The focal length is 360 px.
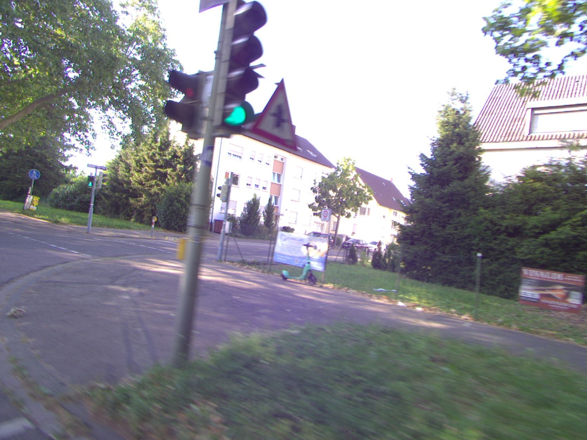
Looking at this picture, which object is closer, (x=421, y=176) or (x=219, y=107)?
(x=219, y=107)

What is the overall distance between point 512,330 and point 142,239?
1877cm

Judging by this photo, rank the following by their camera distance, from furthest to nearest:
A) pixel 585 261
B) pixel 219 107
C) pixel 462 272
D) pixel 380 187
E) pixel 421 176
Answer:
pixel 380 187 > pixel 421 176 > pixel 462 272 > pixel 585 261 > pixel 219 107

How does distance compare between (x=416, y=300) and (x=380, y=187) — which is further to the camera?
(x=380, y=187)

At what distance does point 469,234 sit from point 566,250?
11.2 ft

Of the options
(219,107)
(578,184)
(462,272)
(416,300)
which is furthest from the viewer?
(462,272)

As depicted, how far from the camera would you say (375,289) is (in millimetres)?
12136

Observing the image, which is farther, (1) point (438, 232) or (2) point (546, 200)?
(1) point (438, 232)

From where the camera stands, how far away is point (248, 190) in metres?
39.8

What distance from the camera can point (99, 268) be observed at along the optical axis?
916 centimetres

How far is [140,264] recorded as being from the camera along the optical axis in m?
10.7

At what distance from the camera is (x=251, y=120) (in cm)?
333

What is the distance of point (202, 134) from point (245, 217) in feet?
103

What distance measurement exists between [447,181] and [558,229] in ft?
16.1

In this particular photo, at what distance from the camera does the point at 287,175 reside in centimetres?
4425

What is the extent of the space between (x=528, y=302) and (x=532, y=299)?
0.11 m

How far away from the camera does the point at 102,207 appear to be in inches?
1512

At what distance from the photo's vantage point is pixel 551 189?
45.8 feet

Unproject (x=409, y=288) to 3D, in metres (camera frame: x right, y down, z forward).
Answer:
(4.34, 2.46, 13.30)

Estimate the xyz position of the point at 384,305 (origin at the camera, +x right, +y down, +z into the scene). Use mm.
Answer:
(2374, 2140, 9279)

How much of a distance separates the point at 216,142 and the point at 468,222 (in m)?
14.5

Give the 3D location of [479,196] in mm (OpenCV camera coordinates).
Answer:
(8210, -990, 15625)

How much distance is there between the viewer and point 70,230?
64.9 ft
